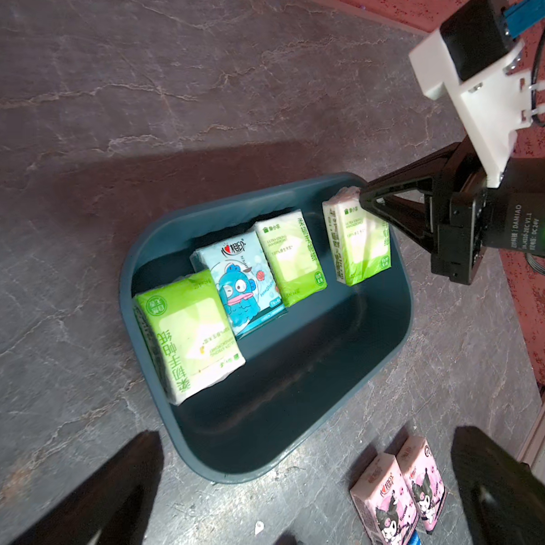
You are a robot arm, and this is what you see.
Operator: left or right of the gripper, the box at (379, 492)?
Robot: Right!
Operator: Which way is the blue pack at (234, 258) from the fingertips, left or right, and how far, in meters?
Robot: 0.057m left, approximately.
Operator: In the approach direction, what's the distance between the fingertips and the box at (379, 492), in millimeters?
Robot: The box at (379, 492) is 110mm ahead.
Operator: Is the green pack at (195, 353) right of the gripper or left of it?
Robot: I'd say left.
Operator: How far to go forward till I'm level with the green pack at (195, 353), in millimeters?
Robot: About 100mm, forward only.
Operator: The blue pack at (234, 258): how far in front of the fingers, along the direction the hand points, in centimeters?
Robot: 15.5cm or so.
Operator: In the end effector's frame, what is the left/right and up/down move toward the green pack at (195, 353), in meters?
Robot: The gripper should go 0.077m left and 0.053m down.
